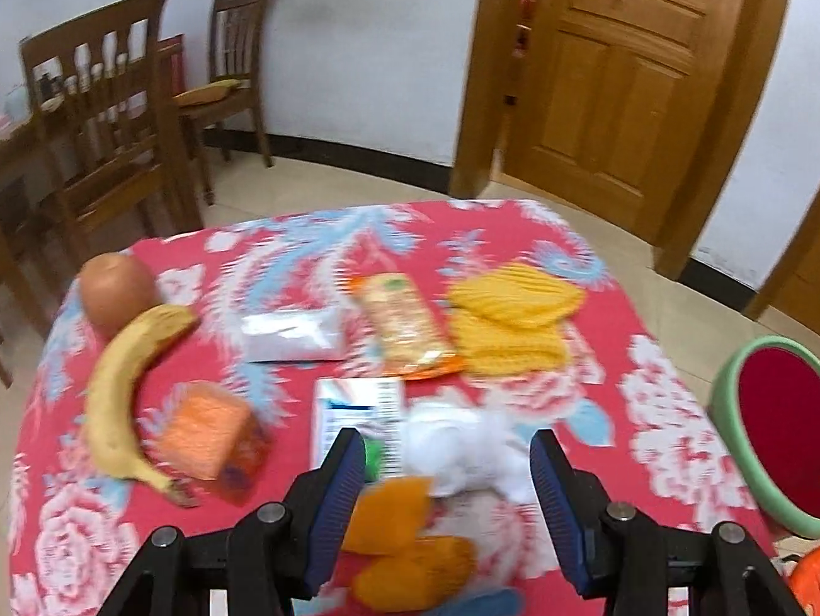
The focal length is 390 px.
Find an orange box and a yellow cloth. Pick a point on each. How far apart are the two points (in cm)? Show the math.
Orange box: at (211, 439), depth ≈ 16.1 cm
Yellow cloth: at (516, 294), depth ≈ 28.7 cm
Difference in the image plane ≈ 18.7 cm
Depth difference = 28.7 − 16.1 = 12.6 cm
Distance = √(difference in the image plane² + depth difference²) = √(18.7² + 12.6²) = 22.5 cm
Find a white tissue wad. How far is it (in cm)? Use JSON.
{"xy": [289, 334], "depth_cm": 23.7}
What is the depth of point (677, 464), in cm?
23.1
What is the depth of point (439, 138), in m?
1.36
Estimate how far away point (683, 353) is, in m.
1.09
